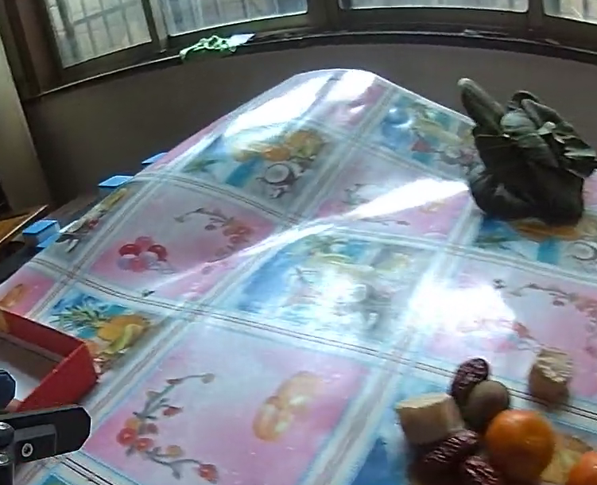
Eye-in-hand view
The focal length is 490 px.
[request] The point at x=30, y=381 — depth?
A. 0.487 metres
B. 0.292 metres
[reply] B
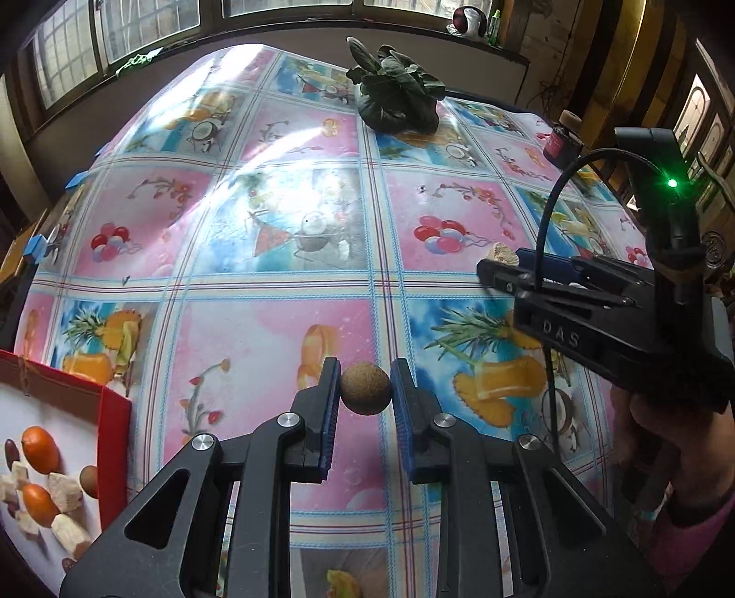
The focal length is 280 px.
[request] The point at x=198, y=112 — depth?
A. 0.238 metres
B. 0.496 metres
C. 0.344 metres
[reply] A
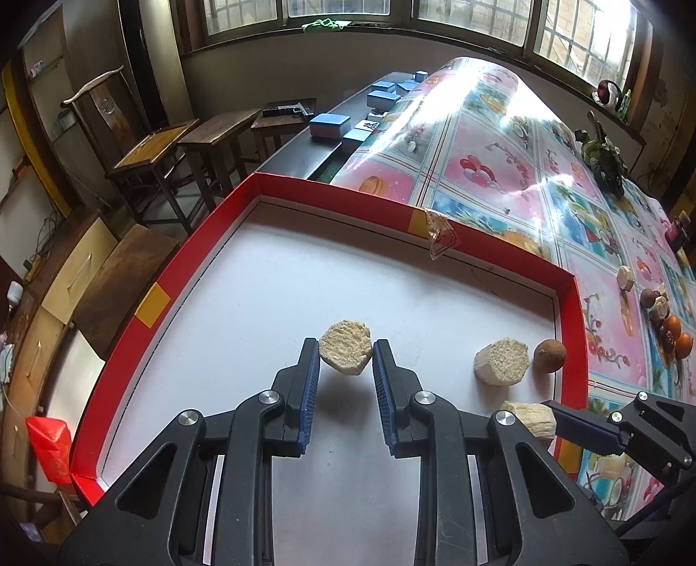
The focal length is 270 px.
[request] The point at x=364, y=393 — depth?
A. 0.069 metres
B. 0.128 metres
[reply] B
